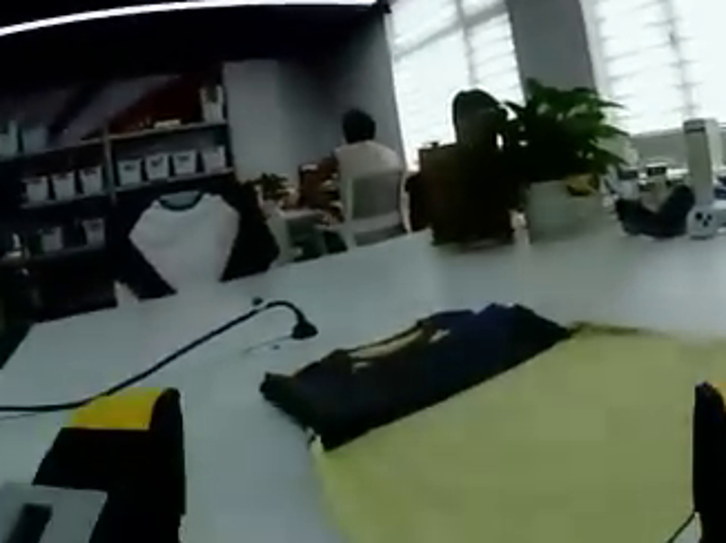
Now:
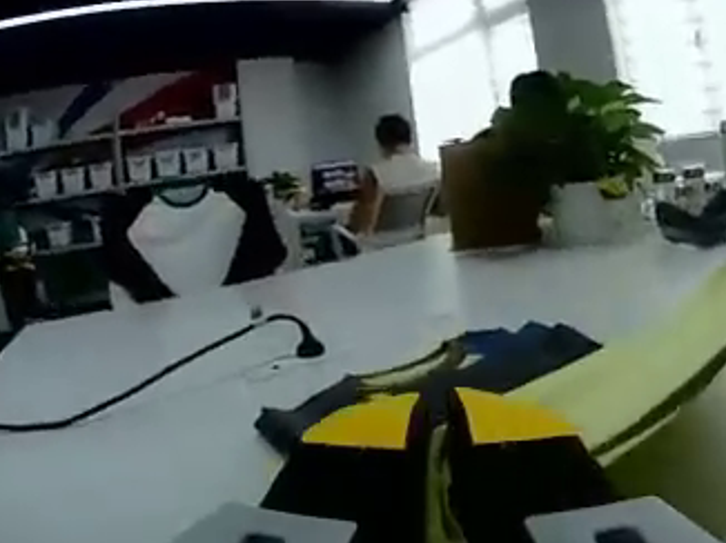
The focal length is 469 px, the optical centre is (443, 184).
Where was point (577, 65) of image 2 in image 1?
[553, 66]
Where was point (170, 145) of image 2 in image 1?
[159, 149]
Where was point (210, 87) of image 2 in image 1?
[197, 91]
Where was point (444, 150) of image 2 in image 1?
[424, 152]
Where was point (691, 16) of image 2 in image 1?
[666, 16]
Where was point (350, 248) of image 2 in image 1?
[338, 245]
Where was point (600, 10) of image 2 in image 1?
[577, 10]
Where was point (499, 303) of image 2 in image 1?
[473, 290]
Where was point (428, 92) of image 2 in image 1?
[410, 92]
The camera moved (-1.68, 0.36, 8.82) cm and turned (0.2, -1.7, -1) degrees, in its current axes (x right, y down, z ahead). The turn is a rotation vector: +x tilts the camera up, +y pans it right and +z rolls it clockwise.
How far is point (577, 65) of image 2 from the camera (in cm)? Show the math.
In image 1: (553, 66)
Lens distortion: too large to triangulate
Depth by eye ≈ 286.4 cm
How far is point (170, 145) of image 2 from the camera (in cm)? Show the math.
In image 1: (159, 149)
Lens distortion: too large to triangulate
Depth by eye ≈ 447.2 cm
